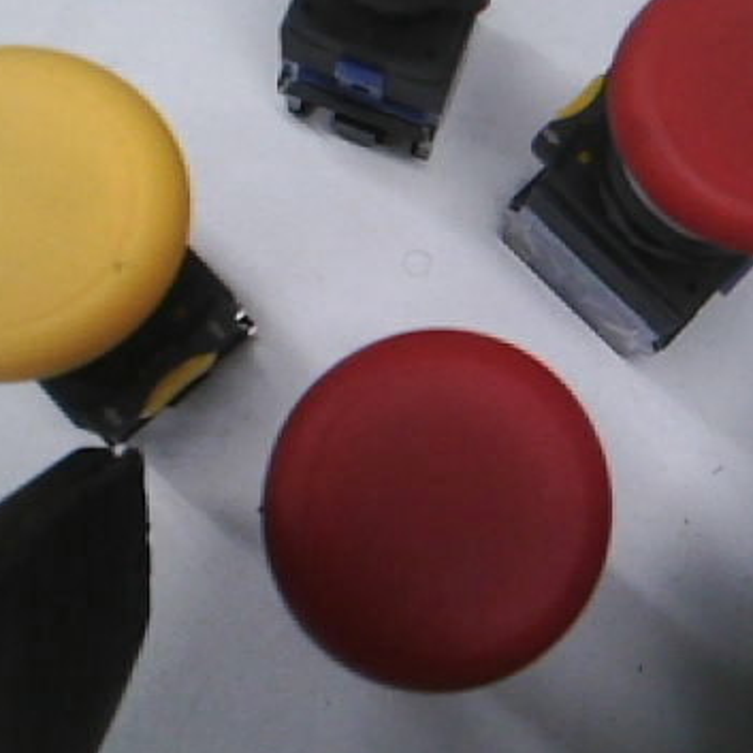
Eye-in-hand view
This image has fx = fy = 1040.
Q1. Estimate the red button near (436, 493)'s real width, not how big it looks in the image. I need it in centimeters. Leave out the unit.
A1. 3.8

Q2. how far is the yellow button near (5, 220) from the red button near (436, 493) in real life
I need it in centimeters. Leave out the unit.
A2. 5.5

